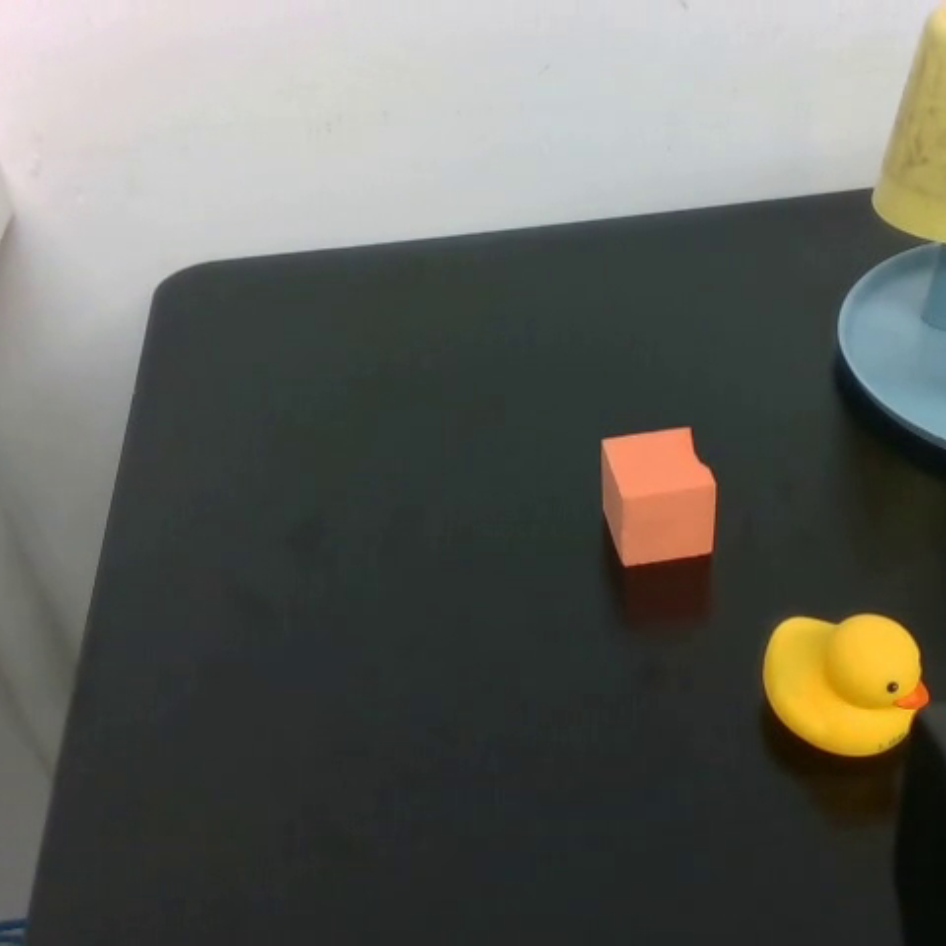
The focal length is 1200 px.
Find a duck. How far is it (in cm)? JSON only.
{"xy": [844, 688], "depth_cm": 38.9}
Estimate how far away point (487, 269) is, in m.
0.668
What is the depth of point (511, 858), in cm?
37.2
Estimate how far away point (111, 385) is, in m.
0.753
